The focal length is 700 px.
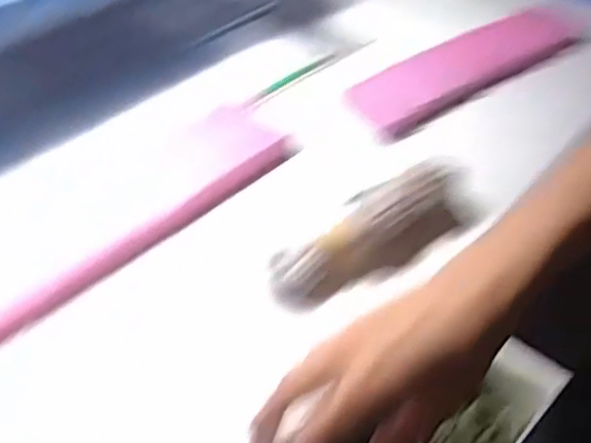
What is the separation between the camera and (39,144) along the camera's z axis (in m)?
0.752

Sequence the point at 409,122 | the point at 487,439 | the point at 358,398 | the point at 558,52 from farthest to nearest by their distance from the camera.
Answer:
the point at 558,52 > the point at 409,122 > the point at 487,439 > the point at 358,398

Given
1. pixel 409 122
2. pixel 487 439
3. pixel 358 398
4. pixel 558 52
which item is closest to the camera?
pixel 358 398

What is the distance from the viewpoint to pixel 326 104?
0.678 m

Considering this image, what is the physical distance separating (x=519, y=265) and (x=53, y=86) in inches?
22.59

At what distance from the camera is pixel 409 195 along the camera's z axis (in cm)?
49.6

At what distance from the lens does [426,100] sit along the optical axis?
61.5cm

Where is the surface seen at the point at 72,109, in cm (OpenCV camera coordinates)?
(-24.5, -12.3, 76.4)

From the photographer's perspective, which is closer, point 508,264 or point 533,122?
point 508,264

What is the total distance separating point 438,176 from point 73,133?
44.3 cm

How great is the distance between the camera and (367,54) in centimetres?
70.3

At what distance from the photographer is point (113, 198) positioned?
610 mm

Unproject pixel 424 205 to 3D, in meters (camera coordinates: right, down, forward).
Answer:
(0.092, -0.011, 0.500)

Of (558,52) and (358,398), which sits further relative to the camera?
(558,52)

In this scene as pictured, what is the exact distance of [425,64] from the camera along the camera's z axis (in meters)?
0.647

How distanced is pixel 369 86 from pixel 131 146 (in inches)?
8.70

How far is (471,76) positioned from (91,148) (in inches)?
13.85

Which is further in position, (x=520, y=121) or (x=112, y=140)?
(x=520, y=121)

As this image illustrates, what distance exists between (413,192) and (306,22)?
34.1 cm

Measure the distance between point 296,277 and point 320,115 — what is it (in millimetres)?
250

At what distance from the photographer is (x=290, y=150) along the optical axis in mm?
584

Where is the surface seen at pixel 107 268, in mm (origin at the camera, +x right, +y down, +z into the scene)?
(-129, 32, 478)

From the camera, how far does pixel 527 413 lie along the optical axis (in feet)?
1.538
